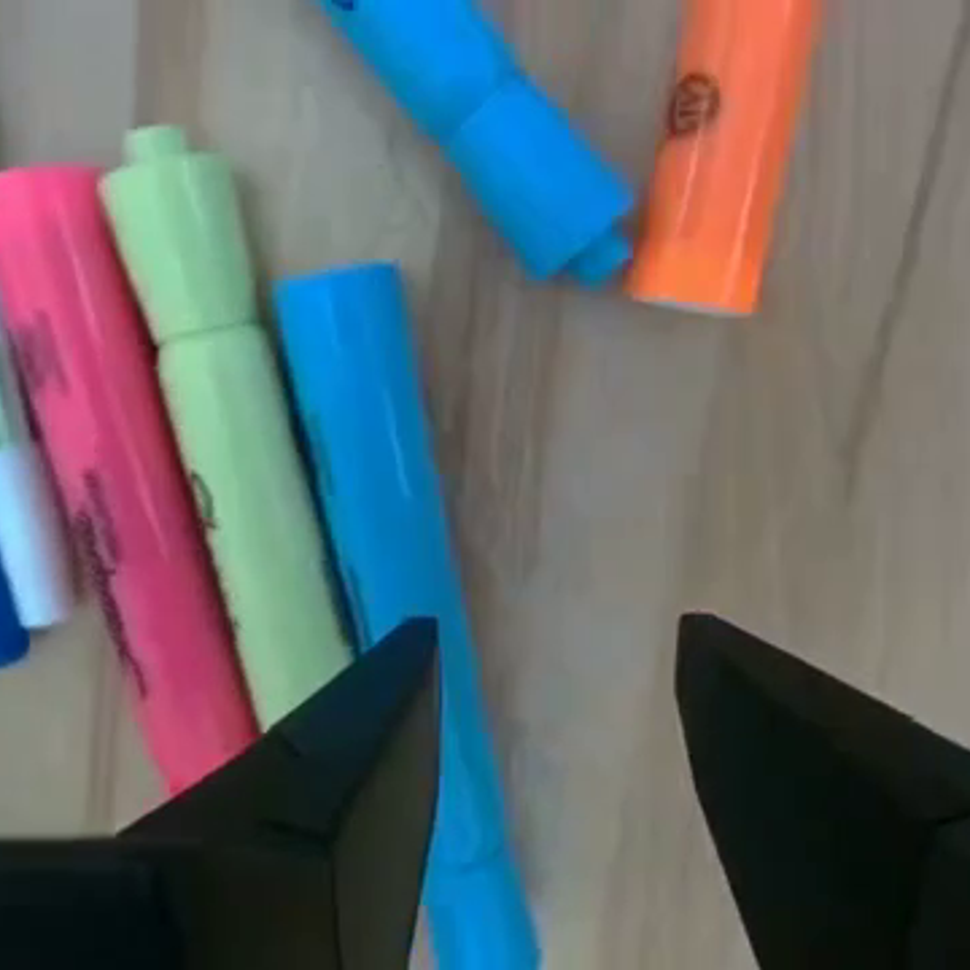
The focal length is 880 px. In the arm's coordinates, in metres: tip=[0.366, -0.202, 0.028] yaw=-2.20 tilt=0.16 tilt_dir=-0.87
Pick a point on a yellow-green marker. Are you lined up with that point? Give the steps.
Yellow-green marker: at (224, 435)
Going straight down, the gripper lands at: (520, 562)
Gap right in the picture ~ -0.045 m
Gap up in the picture ~ 0.024 m
Picture right, in the arm's axes = (cos(yaw), sin(yaw)) = (cos(-2.20), sin(-2.20)) = (-0.589, -0.808)
Picture up, in the arm's axes = (-sin(yaw), cos(yaw)) = (0.808, -0.589)
Move = gap right * picture right + gap up * picture up = -0.045 * (-0.589, -0.808) + 0.024 * (0.808, -0.589) = (0.046, 0.022) m
Target = tip + move = (0.366, -0.202) + (0.046, 0.022) = (0.412, -0.180) m
Length of the move = sqrt(0.046**2 + 0.022**2) = 0.051 m
Lined up (within 0.02 m)? 0.051 >= 0.02, so no
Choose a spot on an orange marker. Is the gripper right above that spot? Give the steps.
Orange marker: at (728, 146)
Going straight down, the gripper lands at: (520, 562)
Gap right in the picture ~ 0.026 m
Gap up in the picture ~ 0.063 m
Picture right, in the arm's axes = (cos(yaw), sin(yaw)) = (cos(-2.20), sin(-2.20)) = (-0.589, -0.808)
Picture up, in the arm's axes = (-sin(yaw), cos(yaw)) = (0.808, -0.589)
Move = gap right * picture right + gap up * picture up = 0.026 * (-0.589, -0.808) + 0.063 * (0.808, -0.589) = (0.036, -0.058) m
Target = tip + move = (0.366, -0.202) + (0.036, -0.058) = (0.402, -0.260) m
Length of the move = sqrt(0.036**2 + (-0.058)**2) = 0.068 m
Lined up (within 0.02 m)? 0.068 >= 0.02, so no
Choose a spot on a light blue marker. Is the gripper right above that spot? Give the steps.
Light blue marker: at (394, 542)
Going straight down, the gripper lands at: (520, 562)
Gap right in the picture ~ -0.021 m
Gap up in the picture ~ 0.008 m
Picture right, in the arm's axes = (cos(yaw), sin(yaw)) = (cos(-2.20), sin(-2.20)) = (-0.589, -0.808)
Picture up, in the arm's axes = (-sin(yaw), cos(yaw)) = (0.808, -0.589)
Move = gap right * picture right + gap up * picture up = -0.021 * (-0.589, -0.808) + 0.008 * (0.808, -0.589) = (0.019, 0.012) m
Target = tip + move = (0.366, -0.202) + (0.019, 0.012) = (0.385, -0.190) m
Length of the move = sqrt(0.019**2 + 0.012**2) = 0.022 m
Lined up (within 0.02 m)? 0.022 >= 0.02, so no
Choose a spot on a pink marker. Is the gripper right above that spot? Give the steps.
Pink marker: at (98, 459)
Going straight down, the gripper lands at: (520, 562)
Gap right in the picture ~ -0.063 m
Gap up in the picture ~ 0.021 m
Picture right, in the arm's axes = (cos(yaw), sin(yaw)) = (cos(-2.20), sin(-2.20)) = (-0.589, -0.808)
Picture up, in the arm's axes = (-sin(yaw), cos(yaw)) = (0.808, -0.589)
Move = gap right * picture right + gap up * picture up = -0.063 * (-0.589, -0.808) + 0.021 * (0.808, -0.589) = (0.054, 0.039) m
Target = tip + move = (0.366, -0.202) + (0.054, 0.039) = (0.420, -0.163) m
Length of the move = sqrt(0.054**2 + 0.039**2) = 0.067 m
Lined up (within 0.02 m)? 0.067 >= 0.02, so no
